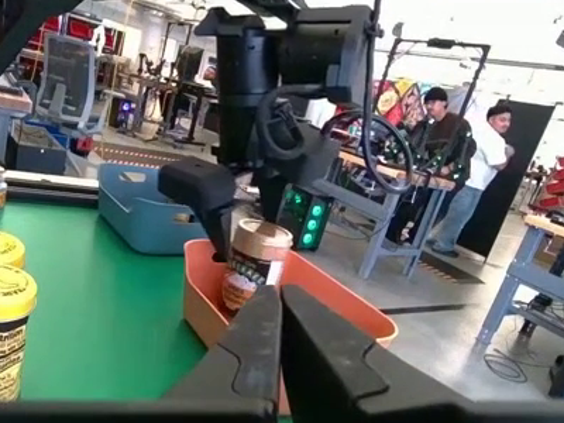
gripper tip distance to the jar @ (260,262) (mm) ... 353
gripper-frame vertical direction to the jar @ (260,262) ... down
